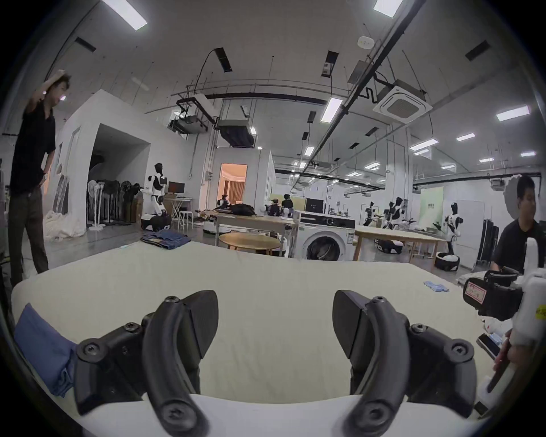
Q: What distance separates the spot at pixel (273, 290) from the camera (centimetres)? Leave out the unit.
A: 57
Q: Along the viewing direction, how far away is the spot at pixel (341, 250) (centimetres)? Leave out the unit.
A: 153
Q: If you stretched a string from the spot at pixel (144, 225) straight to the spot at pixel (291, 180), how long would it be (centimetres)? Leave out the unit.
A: 698
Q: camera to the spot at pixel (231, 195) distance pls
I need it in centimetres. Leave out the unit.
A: 663
